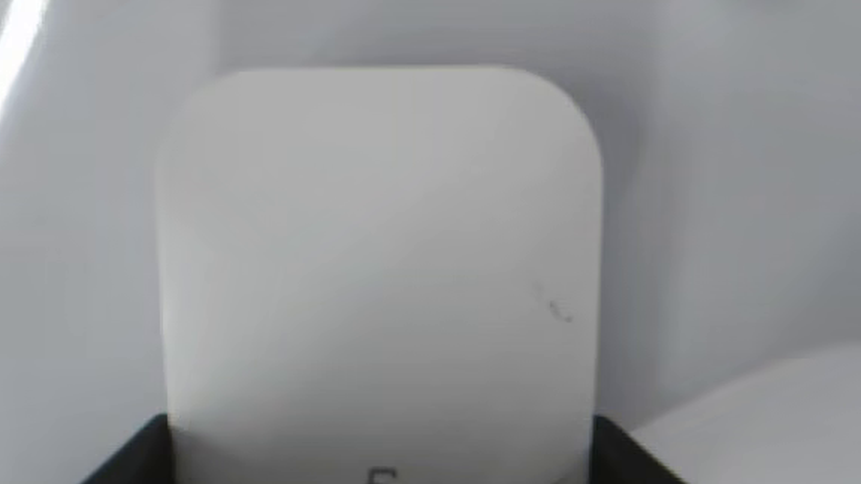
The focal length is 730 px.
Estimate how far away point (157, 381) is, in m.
0.14
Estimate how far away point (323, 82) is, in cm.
9.4
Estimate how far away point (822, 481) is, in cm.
13.1
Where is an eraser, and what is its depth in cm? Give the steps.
Pixel: (380, 320)
Endpoints: (166, 380), (595, 380)
Size in pixels = 595 - 166 = 429 px
True size ~ 6.0 cm
Depth = focal length * true size / size in pixels = 730 * 6.0 / 429 = 10.2 cm
